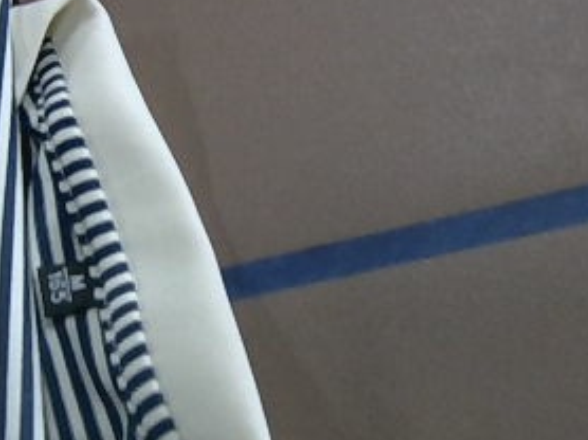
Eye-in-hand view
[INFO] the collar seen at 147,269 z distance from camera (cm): 25
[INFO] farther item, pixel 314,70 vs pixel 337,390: pixel 314,70
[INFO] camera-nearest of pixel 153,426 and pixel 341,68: pixel 153,426
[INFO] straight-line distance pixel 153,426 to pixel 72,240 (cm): 6
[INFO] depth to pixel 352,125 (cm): 26
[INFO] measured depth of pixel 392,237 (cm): 24
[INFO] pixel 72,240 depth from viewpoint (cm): 26
